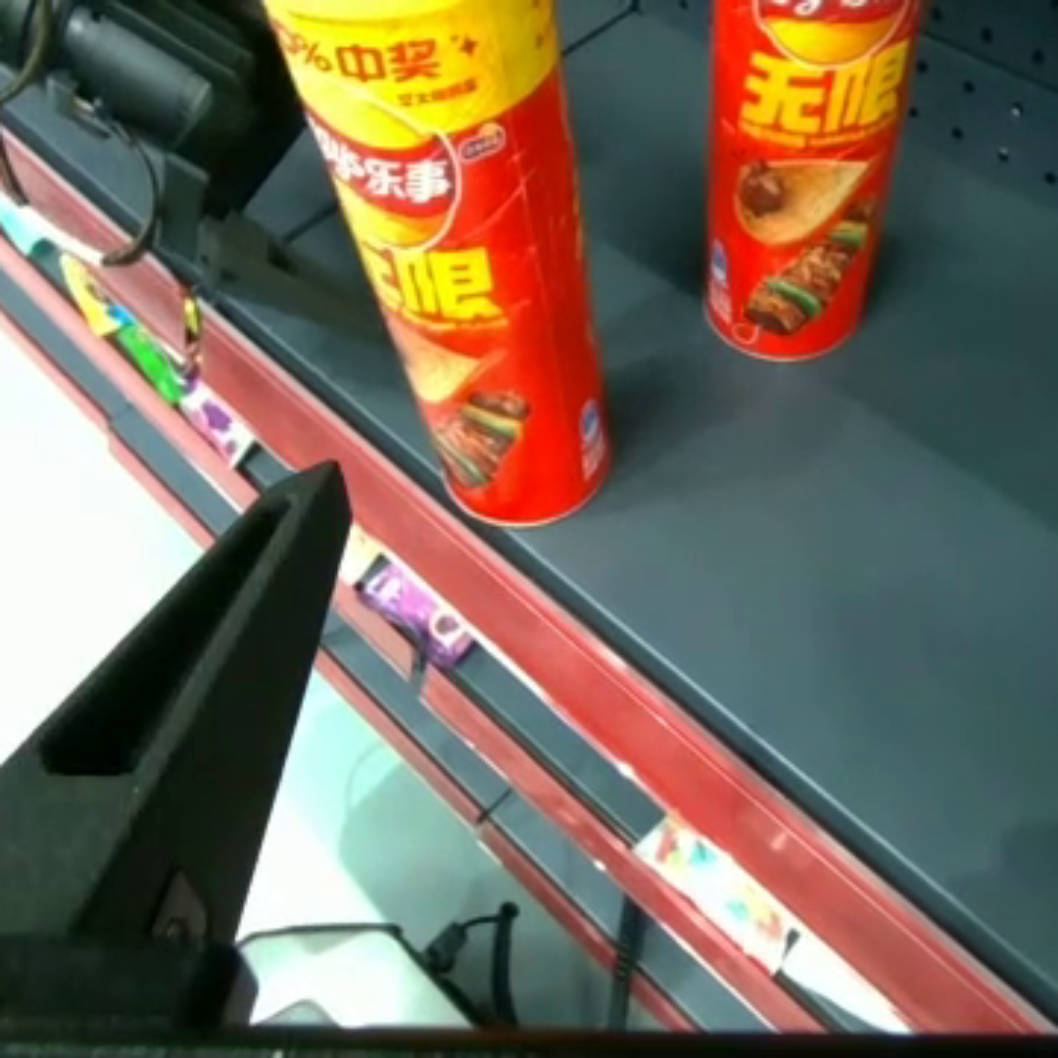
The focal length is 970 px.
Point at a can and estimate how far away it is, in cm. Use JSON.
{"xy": [430, 89], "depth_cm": 19.6}
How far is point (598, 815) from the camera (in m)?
0.72
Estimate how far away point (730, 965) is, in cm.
68.5
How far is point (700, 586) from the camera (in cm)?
34.8
